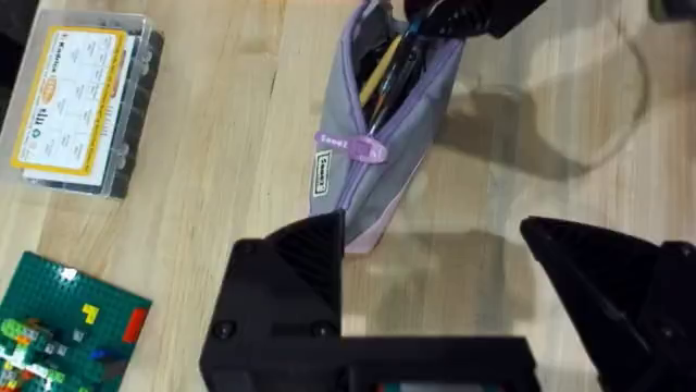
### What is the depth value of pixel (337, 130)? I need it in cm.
31.9 centimetres

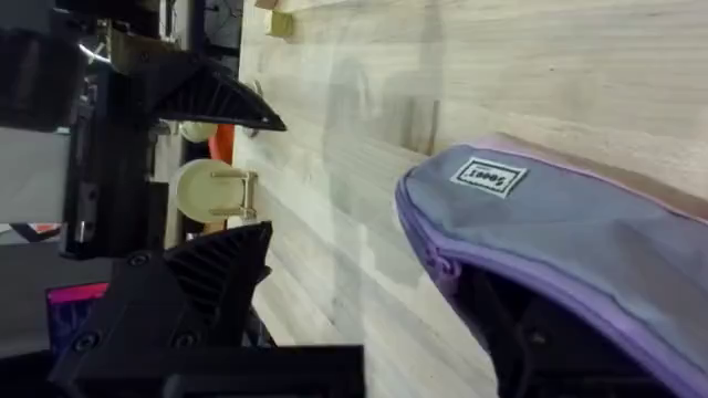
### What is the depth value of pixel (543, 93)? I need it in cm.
25.1 centimetres

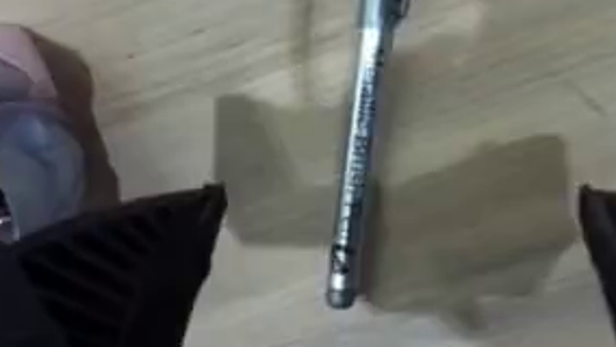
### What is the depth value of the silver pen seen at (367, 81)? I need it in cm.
25.6 centimetres

